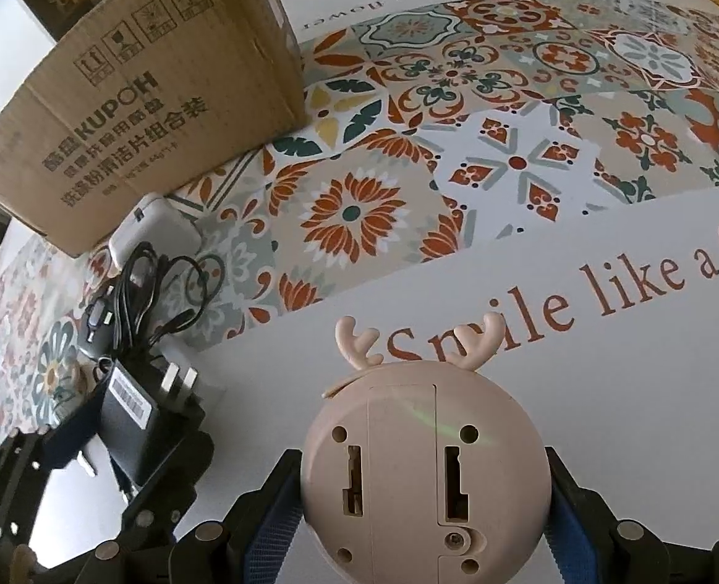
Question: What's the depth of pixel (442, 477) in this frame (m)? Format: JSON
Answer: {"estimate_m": 0.079}

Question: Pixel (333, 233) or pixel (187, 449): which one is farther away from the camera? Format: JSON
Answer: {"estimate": "pixel (333, 233)"}

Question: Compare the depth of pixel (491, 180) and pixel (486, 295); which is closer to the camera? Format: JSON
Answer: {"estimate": "pixel (486, 295)"}

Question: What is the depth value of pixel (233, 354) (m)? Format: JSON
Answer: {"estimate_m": 0.181}

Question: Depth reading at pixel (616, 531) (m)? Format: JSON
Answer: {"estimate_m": 0.056}

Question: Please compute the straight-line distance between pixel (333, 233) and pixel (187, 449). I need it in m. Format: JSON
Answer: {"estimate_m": 0.122}

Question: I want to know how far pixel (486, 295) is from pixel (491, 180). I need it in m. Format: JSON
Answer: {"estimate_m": 0.065}

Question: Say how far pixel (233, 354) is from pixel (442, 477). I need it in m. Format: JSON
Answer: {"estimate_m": 0.131}

